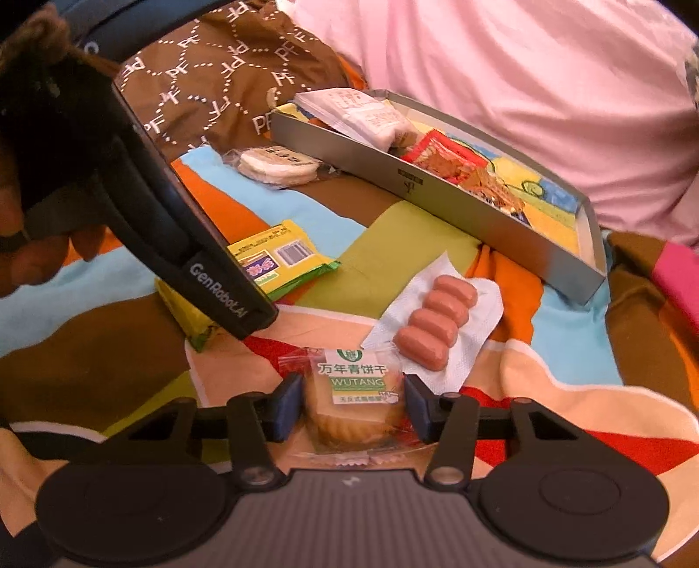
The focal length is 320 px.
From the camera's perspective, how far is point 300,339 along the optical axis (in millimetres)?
187

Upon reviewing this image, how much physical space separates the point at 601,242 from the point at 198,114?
1.445ft

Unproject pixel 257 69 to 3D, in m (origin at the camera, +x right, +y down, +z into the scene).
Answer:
(-0.118, -0.287, 0.309)

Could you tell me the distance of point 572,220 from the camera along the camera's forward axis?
1.136ft

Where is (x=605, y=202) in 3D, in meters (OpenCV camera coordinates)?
(0.364, -0.145, 0.345)

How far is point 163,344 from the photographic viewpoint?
0.143 m

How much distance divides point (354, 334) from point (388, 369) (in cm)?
6.1

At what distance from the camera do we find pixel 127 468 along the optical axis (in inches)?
1.90

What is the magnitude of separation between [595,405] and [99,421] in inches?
10.21

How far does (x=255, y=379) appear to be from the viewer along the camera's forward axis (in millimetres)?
152

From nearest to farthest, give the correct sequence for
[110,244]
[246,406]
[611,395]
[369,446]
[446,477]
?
[446,477]
[246,406]
[369,446]
[611,395]
[110,244]

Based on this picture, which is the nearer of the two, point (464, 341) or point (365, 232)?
point (464, 341)

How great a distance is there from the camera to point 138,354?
13.2 centimetres

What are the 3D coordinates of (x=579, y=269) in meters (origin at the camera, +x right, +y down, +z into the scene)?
(0.177, -0.026, 0.208)

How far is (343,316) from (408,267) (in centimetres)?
5.8

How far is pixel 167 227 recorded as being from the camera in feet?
0.226

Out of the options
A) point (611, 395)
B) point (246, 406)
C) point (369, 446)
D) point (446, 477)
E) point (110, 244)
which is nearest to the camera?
point (446, 477)

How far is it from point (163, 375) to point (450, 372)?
0.153 meters

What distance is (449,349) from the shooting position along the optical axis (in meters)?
0.185

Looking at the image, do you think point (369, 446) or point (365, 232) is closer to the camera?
point (369, 446)

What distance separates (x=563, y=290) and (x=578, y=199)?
24.8cm

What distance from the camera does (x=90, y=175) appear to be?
56 mm

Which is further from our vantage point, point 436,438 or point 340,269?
point 340,269
